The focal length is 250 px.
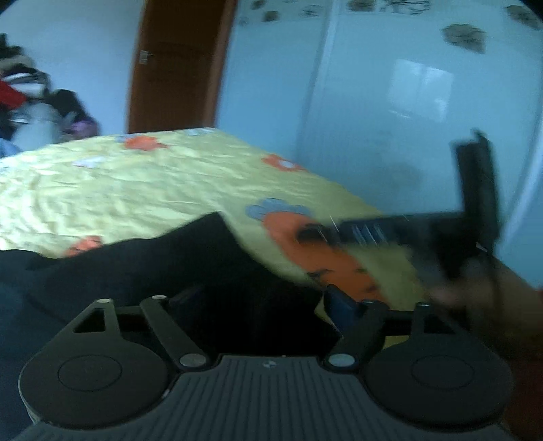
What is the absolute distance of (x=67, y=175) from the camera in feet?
1.021

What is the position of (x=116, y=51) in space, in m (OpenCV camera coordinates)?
(-1.346, -1.554, 1.505)

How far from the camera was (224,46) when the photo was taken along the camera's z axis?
1194 millimetres

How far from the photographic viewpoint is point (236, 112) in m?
1.256

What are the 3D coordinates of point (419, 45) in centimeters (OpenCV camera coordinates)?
(42.8, -52.2, 48.4)

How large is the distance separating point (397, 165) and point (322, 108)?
13.62 inches

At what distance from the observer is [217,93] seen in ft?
4.357

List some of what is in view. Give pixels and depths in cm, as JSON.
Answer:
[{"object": "yellow flowered bedspread", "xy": [136, 190], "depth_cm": 31.3}, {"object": "brown door", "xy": [176, 64], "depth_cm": 192.6}]

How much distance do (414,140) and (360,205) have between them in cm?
37.0

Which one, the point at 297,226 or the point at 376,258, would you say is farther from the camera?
the point at 297,226

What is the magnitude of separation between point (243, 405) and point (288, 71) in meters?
1.110

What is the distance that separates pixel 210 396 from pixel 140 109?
8.209 ft

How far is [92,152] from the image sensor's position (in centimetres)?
41.1

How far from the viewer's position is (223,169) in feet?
1.399

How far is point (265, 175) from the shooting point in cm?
43.9

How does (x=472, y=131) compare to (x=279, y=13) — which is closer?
(x=472, y=131)

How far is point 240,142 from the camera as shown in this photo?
0.603 metres

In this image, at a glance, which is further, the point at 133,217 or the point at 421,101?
the point at 421,101
